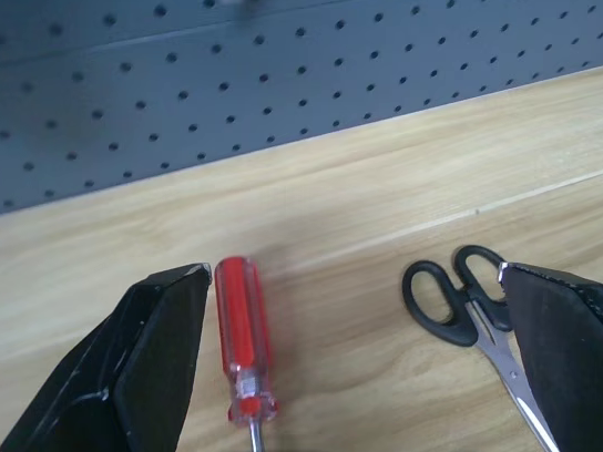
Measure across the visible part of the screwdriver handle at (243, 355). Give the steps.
Actual size ≈ 2.2 cm
Edges: (222, 358), (270, 353)
Size in the image = sqrt((270 - 222)^2 + (358 - 353)^2) = 48 px
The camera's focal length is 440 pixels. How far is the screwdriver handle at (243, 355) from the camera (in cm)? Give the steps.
Depth = focal length * actual size / size in the image = 440 * 2.2 / 48 = 20.2 cm
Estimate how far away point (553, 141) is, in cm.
31.3
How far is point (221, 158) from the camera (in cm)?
29.5
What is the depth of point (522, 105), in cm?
33.6
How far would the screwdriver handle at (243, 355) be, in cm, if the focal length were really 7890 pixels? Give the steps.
Depth = focal length * actual size / size in the image = 7890 * 2.2 / 48 = 361.6 cm
